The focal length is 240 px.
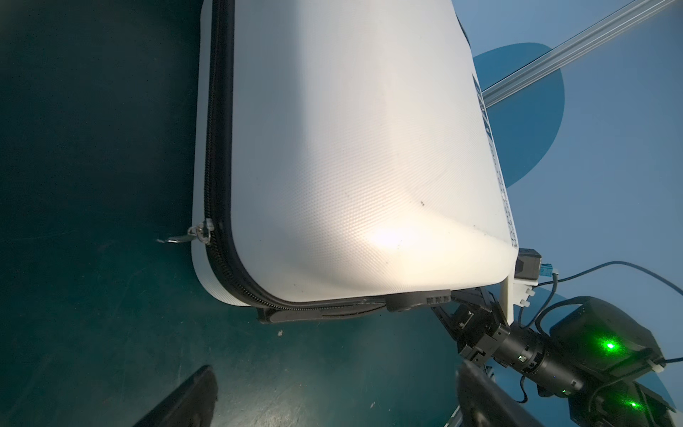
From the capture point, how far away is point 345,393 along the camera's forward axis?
31.9 centimetres

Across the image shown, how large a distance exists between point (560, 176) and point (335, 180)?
0.787 meters

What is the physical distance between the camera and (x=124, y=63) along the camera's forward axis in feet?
0.735

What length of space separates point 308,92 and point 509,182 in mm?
787

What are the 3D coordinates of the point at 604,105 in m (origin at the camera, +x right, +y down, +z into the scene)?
(0.635, -0.271, 0.568)

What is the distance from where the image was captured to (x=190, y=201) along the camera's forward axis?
238 millimetres

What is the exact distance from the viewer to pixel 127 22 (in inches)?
9.18

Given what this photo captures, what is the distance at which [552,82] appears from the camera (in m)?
0.632

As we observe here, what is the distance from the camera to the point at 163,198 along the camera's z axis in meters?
0.222

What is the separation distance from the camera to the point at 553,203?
0.627 meters

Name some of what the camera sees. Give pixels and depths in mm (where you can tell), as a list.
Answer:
- zipper (218, 147): 141 mm
- handle (324, 310)

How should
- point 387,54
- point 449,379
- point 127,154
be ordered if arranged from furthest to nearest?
point 449,379
point 127,154
point 387,54

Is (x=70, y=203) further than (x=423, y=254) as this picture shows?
Yes

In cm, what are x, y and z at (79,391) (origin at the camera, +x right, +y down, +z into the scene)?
(-17.9, 10.7, 16.4)

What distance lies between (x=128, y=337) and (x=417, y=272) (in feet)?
0.732

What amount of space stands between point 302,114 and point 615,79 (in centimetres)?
85.0

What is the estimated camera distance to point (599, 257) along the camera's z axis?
0.568 m

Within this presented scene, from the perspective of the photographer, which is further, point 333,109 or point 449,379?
point 449,379
